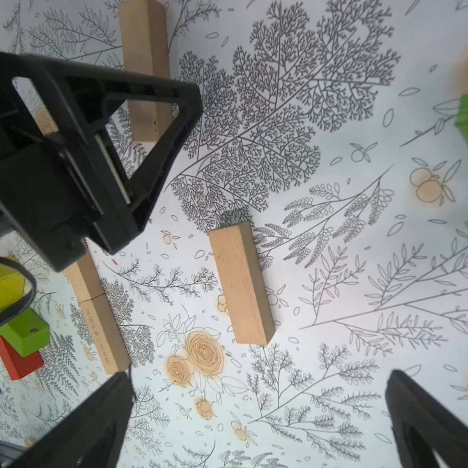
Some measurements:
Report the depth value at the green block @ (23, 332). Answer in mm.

317 millimeters

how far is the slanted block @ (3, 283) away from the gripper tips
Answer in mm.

378 millimeters

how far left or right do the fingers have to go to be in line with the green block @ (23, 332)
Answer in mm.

Left 283 millimeters

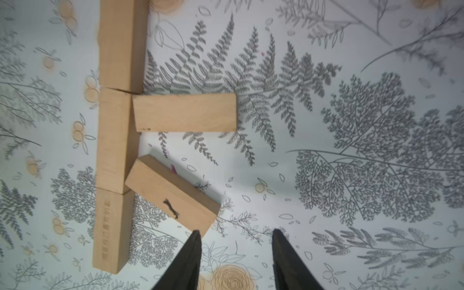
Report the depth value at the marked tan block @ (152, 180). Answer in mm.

127 millimeters

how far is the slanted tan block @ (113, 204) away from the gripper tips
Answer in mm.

108 millimeters

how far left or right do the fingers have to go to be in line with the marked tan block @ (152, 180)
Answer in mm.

Left 65 millimeters

